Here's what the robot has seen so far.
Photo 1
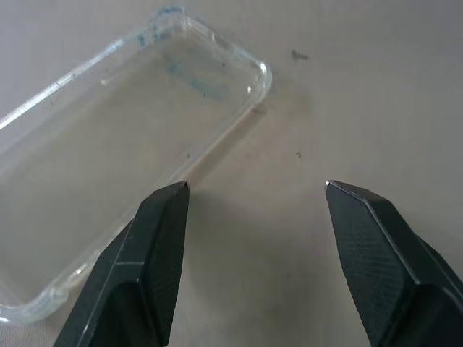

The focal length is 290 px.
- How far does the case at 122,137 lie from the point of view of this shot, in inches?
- ~4.5 in
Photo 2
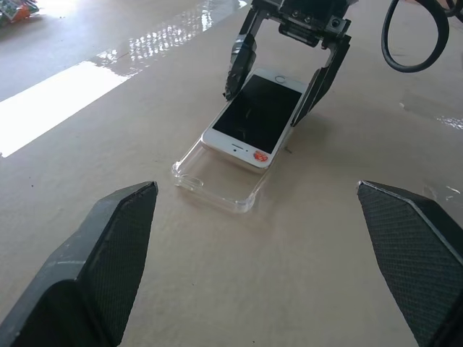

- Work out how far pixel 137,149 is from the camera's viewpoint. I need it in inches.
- ~8.5 in
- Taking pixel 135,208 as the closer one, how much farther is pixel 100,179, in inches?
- ~4.3 in
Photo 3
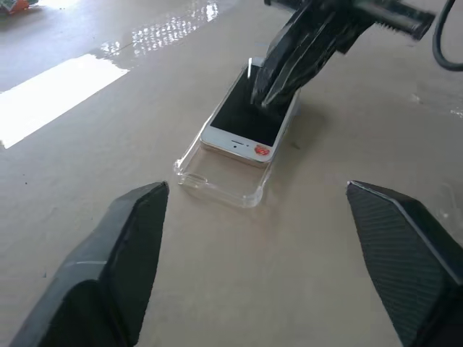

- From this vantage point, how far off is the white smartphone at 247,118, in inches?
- ~8.8 in
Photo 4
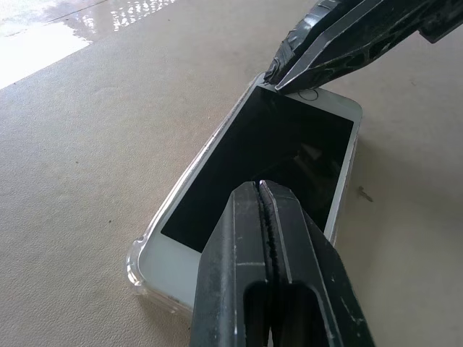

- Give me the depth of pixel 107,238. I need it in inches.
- ~3.8 in
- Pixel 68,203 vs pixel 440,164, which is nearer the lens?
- Pixel 68,203
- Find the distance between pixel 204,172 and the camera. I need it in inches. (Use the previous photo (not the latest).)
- ~7.5 in
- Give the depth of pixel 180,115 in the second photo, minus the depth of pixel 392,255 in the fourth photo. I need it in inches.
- 5.7 in
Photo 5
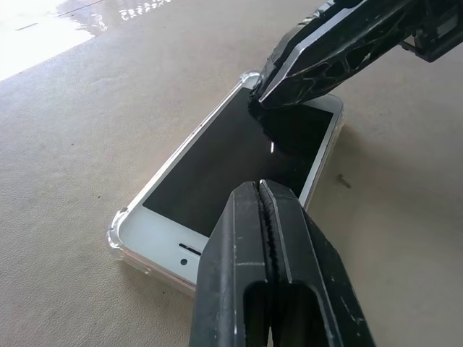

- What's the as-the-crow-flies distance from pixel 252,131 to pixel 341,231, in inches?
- ~2.4 in
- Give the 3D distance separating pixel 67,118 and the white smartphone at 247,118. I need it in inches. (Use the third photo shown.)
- ~5.4 in
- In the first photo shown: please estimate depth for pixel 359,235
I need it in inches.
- ~3.1 in
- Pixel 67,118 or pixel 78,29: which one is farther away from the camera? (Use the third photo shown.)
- Pixel 78,29
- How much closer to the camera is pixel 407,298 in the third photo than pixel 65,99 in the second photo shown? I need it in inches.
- 6.9 in
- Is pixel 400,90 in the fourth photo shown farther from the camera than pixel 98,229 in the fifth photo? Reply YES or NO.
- YES
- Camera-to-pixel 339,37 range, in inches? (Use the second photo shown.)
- ~8.5 in
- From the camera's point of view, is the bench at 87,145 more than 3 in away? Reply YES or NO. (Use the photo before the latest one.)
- YES
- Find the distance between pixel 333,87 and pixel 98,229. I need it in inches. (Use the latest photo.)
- ~4.5 in
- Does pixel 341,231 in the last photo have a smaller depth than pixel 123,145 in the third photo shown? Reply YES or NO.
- YES
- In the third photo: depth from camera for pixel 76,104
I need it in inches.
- ~9.0 in
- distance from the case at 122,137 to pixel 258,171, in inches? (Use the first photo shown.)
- ~2.2 in
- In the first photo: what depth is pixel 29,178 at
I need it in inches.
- ~4.1 in
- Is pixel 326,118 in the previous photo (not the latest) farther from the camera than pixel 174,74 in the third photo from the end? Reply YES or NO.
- NO
